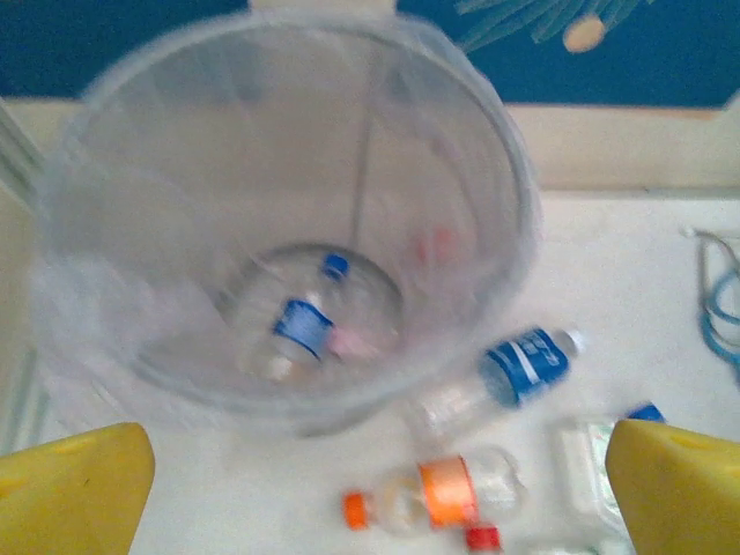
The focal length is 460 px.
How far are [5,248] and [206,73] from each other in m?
0.352

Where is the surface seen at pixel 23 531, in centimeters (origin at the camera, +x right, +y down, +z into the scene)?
(-4.8, 3.5, 6.3)

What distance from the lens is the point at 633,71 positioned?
477 mm

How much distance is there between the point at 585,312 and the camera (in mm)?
543

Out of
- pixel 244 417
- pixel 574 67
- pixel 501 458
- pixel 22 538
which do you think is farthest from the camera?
pixel 574 67

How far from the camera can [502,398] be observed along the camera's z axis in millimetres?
461

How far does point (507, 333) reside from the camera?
1.715ft

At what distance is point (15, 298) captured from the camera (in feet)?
1.586

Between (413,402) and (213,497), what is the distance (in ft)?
0.694

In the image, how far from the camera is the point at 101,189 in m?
0.250

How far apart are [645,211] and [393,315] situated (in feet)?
1.293

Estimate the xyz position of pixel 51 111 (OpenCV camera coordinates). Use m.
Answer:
(-0.323, -0.167, 0.455)

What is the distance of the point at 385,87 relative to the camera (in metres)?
0.306

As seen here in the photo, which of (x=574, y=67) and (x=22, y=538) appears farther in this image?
(x=574, y=67)

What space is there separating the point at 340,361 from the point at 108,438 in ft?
1.317

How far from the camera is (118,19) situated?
1.242 feet

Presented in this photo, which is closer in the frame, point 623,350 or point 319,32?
point 319,32
